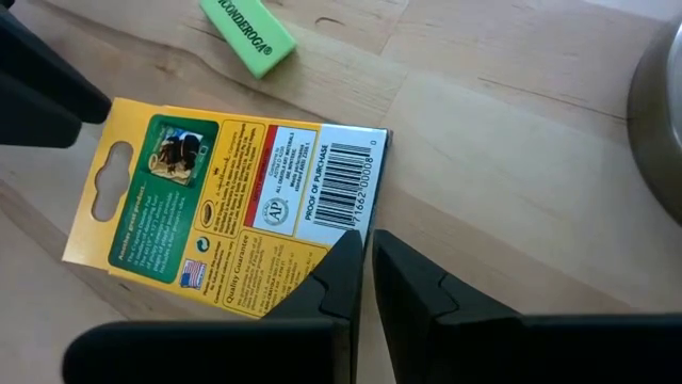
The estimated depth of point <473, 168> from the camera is 118 mm.
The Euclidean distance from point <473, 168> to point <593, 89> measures 46 mm.
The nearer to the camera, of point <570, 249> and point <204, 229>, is point <570, 249>.
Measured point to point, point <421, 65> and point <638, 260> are 93 mm apart.
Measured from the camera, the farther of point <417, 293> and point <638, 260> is point <638, 260>.
